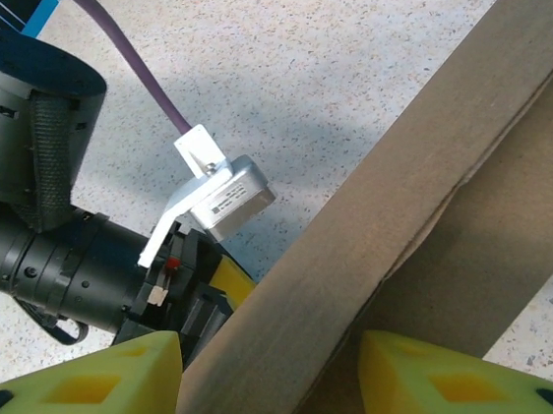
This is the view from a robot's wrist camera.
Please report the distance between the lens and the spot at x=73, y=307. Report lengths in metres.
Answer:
0.190 metres.
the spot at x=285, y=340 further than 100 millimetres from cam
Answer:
No.
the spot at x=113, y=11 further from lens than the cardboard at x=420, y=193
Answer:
Yes.
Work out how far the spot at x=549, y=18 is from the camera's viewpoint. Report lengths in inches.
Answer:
3.3 inches.
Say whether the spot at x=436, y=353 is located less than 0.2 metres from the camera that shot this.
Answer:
Yes.
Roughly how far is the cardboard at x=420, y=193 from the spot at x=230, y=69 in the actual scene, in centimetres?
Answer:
35.9 centimetres.
